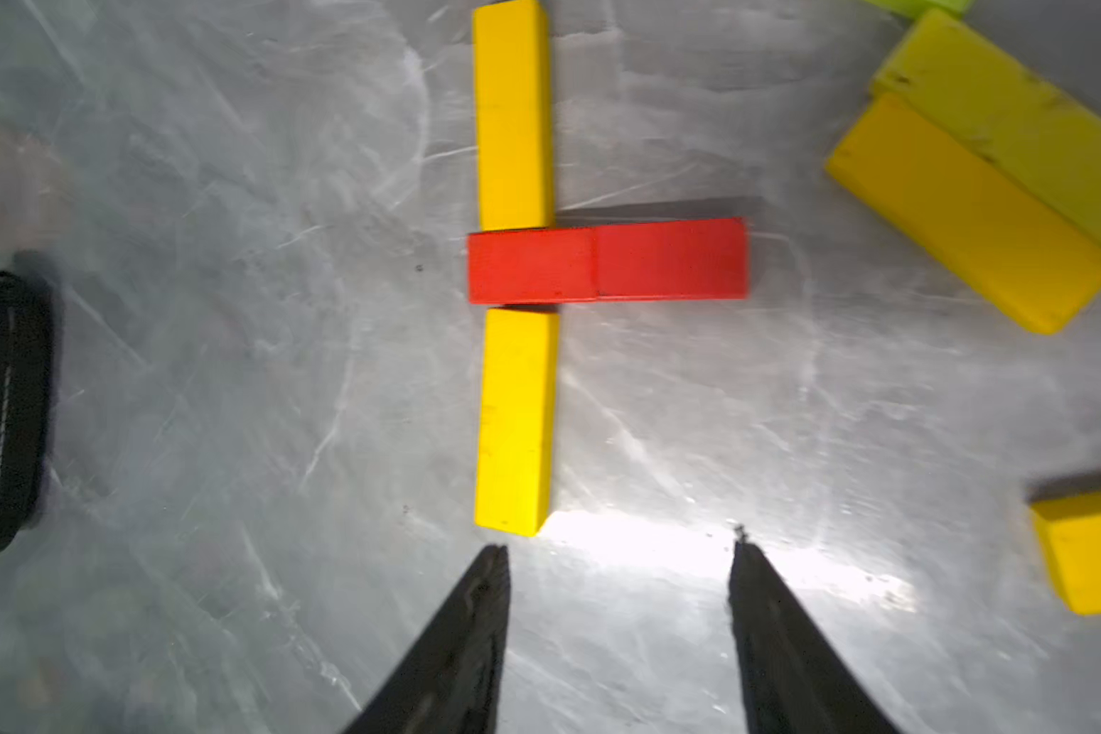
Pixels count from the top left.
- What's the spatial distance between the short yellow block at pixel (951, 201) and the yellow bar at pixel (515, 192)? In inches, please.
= 6.4
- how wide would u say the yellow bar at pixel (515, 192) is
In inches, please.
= 1.3
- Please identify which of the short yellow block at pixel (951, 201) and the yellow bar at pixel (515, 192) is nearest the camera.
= short yellow block
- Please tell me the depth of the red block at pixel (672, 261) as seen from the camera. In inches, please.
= 7.4
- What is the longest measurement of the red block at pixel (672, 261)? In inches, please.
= 2.3
